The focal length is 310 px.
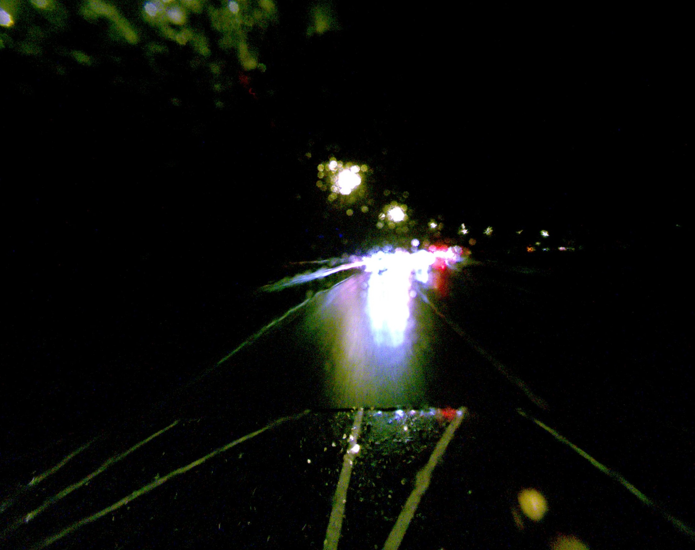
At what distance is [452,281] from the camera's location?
51.3 ft

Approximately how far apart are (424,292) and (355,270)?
1313cm

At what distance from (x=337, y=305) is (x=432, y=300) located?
3.12 meters

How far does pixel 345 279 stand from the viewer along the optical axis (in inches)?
729

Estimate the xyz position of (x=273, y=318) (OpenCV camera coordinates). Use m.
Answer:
(-1.84, 1.09, 7.85)

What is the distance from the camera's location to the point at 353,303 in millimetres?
10251

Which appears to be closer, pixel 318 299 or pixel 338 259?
pixel 318 299

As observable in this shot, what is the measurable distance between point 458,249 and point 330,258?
50037 mm

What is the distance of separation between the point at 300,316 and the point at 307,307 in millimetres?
1291

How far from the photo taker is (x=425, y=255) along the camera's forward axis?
186ft

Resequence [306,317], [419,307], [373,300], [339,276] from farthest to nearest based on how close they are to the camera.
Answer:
[339,276], [373,300], [419,307], [306,317]

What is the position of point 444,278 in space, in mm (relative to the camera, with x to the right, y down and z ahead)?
(5677, 196, 17689)

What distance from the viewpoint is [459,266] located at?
85.2ft

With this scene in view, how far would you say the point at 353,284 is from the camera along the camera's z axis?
1578 centimetres

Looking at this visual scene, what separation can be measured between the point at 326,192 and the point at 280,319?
23443mm

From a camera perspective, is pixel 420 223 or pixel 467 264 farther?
pixel 467 264

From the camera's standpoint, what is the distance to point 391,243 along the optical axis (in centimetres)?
2401

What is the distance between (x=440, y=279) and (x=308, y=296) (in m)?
8.57

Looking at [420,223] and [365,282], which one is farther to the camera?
[365,282]

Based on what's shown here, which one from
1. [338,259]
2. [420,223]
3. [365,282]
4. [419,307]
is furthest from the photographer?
[338,259]

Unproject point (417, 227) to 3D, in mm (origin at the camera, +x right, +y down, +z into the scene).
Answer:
(497, -341, 2144)

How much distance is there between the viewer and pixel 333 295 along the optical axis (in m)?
12.5

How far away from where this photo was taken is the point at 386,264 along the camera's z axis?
24.1 m
